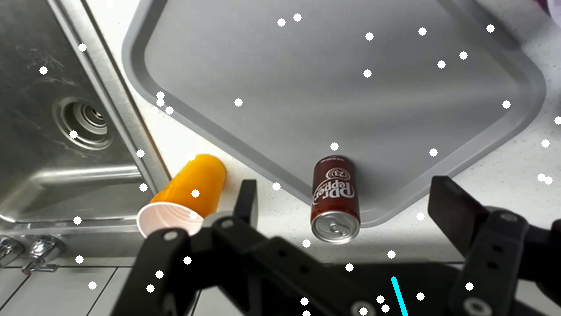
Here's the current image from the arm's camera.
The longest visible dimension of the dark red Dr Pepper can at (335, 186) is 114 mm.
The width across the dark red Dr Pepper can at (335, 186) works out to 53 mm.
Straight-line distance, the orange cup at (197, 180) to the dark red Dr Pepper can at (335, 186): 171 mm.
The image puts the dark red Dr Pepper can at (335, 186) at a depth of 374 mm.
